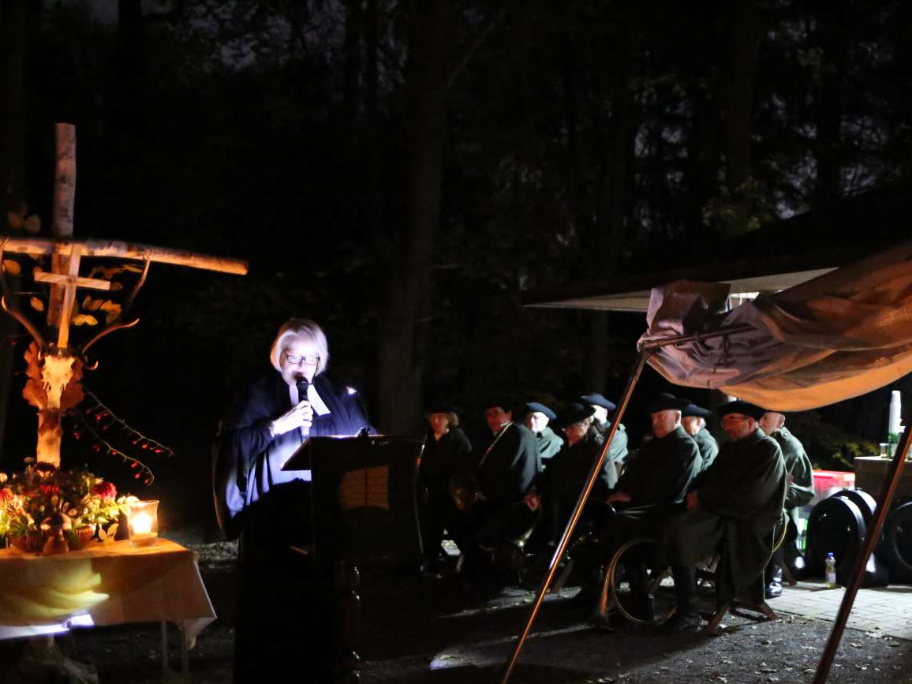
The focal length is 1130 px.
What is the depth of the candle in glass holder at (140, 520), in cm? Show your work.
Endpoints: (140, 499), (140, 546)
Physical size ≈ 26.2 cm
Size in the image = 546 - 499 = 47 px
Distance = focal length · physical size / size in the image = 1130 · 26.2 / 47 = 629.9 cm
